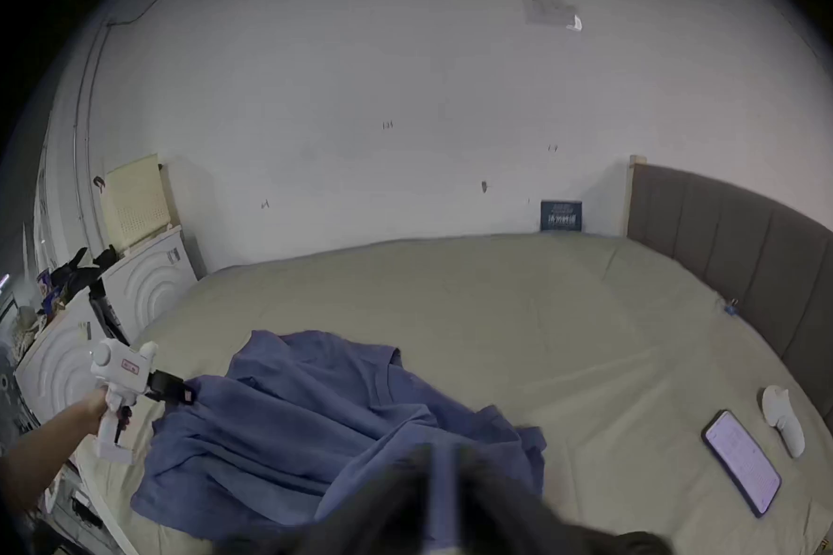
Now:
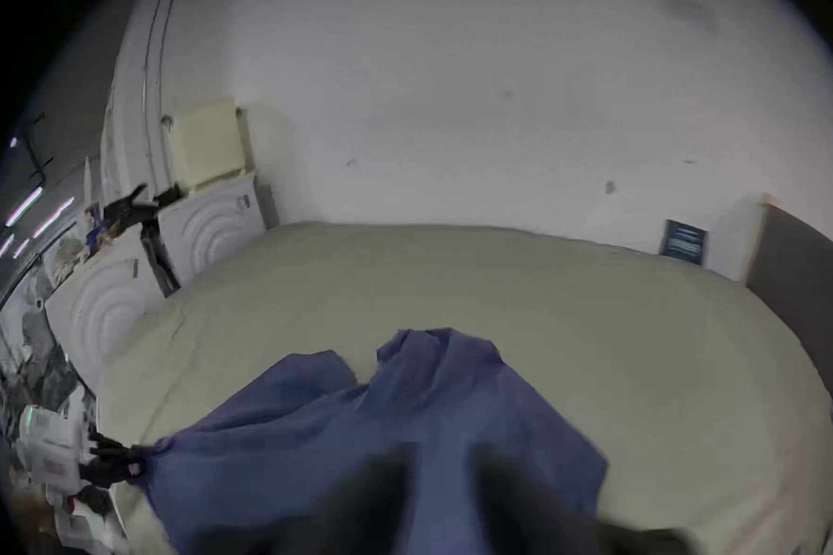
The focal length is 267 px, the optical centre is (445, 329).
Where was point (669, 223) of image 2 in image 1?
[543, 204]
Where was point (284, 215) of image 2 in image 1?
[210, 263]
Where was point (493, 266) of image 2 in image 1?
[386, 269]
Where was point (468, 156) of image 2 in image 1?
[360, 185]
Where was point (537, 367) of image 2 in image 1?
[414, 323]
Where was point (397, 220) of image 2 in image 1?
[310, 250]
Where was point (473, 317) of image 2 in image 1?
[369, 304]
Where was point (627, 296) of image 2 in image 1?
[494, 265]
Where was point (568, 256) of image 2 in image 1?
[449, 248]
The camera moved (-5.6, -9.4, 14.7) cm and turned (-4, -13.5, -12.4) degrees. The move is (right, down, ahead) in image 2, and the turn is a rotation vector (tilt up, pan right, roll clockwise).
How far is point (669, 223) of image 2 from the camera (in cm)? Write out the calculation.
Match in image 1: (543, 204)
Lens distortion: too large to triangulate
Estimated depth ≈ 62.5 cm
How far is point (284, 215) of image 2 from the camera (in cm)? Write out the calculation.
Match in image 1: (210, 263)
Lens distortion: too large to triangulate
Estimated depth ≈ 123.5 cm
